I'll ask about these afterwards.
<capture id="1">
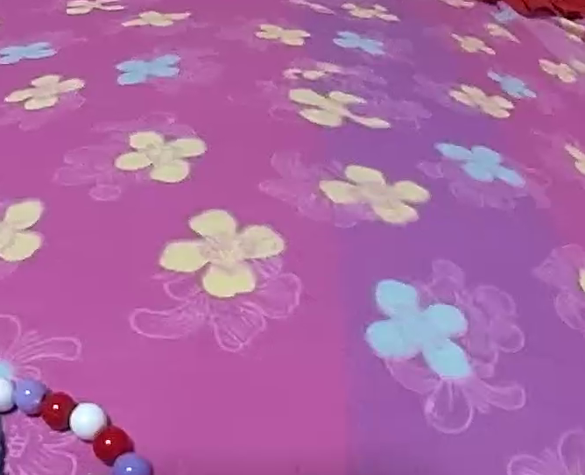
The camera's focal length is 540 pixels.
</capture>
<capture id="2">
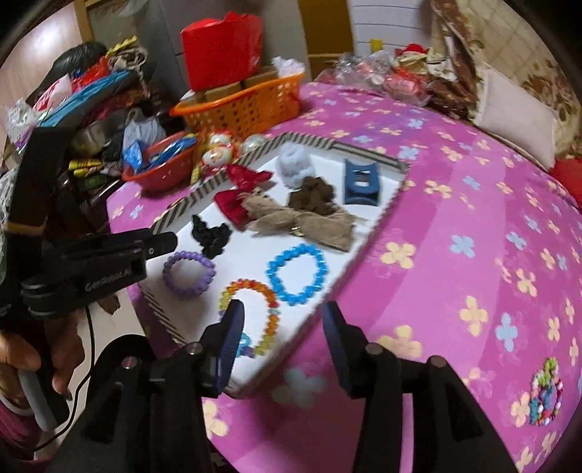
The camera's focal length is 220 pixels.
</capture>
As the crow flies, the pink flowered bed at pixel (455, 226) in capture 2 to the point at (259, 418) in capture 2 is 12 inches.
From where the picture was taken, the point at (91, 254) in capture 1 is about 7 inches away.
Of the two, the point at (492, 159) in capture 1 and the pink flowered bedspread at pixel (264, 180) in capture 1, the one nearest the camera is the pink flowered bedspread at pixel (264, 180) in capture 1.
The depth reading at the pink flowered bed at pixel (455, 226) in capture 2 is 9 inches.
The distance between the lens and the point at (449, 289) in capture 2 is 7 inches.
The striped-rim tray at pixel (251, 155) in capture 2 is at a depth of 13 inches.
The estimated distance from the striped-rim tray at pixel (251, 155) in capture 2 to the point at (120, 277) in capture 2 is 11 inches.
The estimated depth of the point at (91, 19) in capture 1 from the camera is 14 inches.
